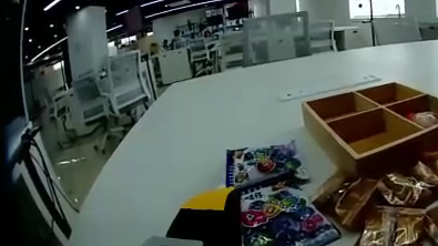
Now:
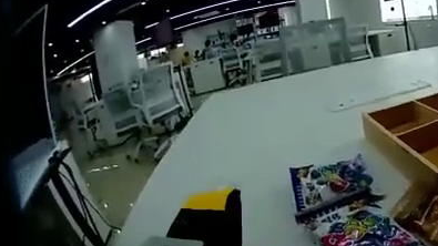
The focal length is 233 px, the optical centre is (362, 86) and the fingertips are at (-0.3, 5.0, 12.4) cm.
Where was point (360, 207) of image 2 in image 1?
[282, 188]
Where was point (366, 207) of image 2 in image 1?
[287, 188]
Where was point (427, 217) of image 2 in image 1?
[342, 202]
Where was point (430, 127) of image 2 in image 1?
[362, 117]
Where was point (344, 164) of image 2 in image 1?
[276, 148]
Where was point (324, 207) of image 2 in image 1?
[250, 186]
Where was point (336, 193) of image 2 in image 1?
[263, 173]
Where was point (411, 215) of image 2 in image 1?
[329, 199]
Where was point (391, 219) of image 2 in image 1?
[309, 202]
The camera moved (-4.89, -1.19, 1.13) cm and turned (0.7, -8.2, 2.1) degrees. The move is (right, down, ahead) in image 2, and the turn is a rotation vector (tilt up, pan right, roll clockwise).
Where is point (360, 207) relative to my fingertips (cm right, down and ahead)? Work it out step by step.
Match in image 1: (282, 188)
Lens distortion: too large to triangulate
Depth ≈ 22.7 cm
Right of the camera ≈ -0.1 cm
Down from the camera ≈ 13.1 cm
Offset = (right, down, depth) - fingertips = (-0.1, 13.1, 22.7) - (-0.3, 5.0, 12.4) = (0.2, 8.1, 10.3) cm
Between the fingers? no
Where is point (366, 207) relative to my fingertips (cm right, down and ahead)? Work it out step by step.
Match in image 1: (287, 188)
Lens distortion: too large to triangulate
Depth ≈ 22.6 cm
Right of the camera ≈ 0.4 cm
Down from the camera ≈ 13.0 cm
Offset = (right, down, depth) - fingertips = (0.4, 13.0, 22.6) - (-0.3, 5.0, 12.4) = (0.7, 8.0, 10.2) cm
Between the fingers? no
